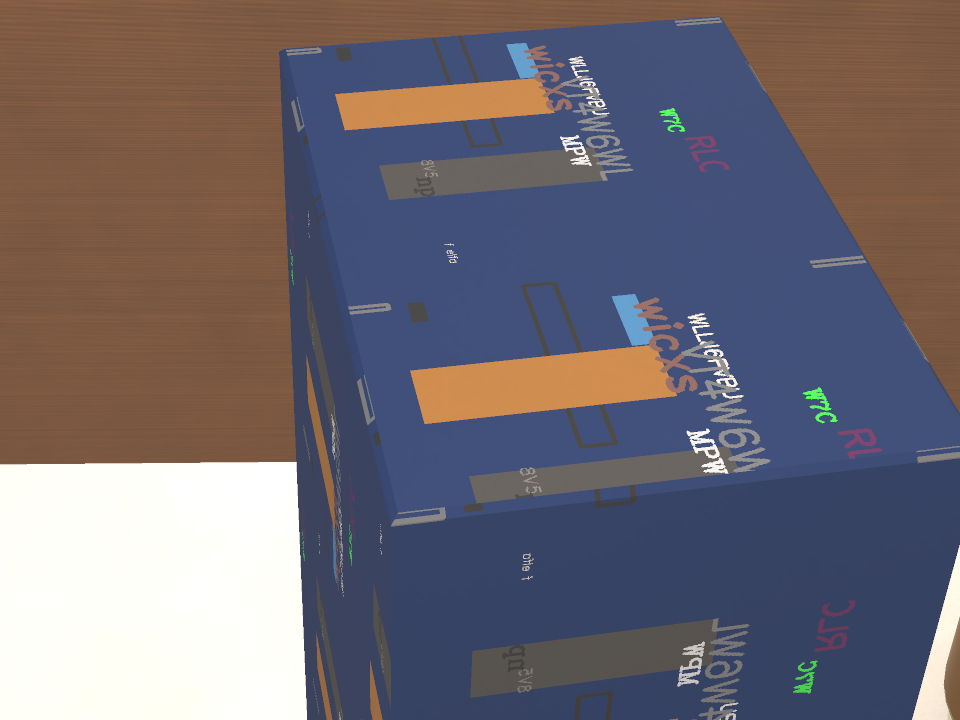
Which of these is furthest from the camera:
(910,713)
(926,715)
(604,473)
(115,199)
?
(115,199)

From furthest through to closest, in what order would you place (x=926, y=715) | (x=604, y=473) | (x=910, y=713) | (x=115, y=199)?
(x=115, y=199) → (x=926, y=715) → (x=910, y=713) → (x=604, y=473)

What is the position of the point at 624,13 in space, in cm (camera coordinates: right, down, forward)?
(5.7, -13.7, 74.3)

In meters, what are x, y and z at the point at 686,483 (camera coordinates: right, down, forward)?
(0.020, 0.012, 0.184)

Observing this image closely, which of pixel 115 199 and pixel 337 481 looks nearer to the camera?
pixel 337 481

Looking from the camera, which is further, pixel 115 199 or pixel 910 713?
pixel 115 199

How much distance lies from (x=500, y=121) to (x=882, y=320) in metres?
0.056

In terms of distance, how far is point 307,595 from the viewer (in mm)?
299

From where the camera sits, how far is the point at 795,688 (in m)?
0.208

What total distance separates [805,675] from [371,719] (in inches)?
1.97

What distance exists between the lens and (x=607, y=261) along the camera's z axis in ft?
0.694

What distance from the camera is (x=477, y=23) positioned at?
74.3 centimetres

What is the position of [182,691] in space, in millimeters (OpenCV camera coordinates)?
(-62, 69, 390)

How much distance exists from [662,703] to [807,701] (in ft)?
0.057

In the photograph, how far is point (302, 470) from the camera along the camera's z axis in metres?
0.282

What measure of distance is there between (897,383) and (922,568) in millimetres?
20

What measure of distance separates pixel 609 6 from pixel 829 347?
557mm

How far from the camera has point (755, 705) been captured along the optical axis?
208mm

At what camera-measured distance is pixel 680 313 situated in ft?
0.672

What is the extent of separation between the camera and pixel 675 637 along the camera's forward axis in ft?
0.650

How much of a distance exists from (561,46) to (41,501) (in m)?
0.228

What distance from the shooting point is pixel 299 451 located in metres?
0.284

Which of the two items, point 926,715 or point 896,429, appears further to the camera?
point 926,715
